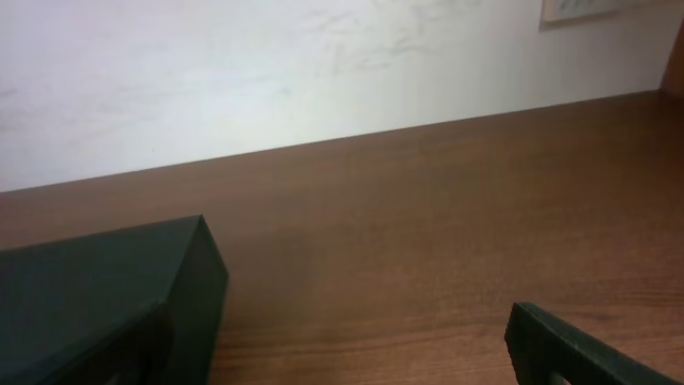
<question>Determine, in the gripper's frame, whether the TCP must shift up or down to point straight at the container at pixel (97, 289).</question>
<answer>down</answer>
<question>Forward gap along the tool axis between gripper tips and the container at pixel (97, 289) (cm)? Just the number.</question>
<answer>12.7</answer>
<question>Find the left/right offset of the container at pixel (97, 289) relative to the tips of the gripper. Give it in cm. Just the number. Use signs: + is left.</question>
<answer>17.9</answer>
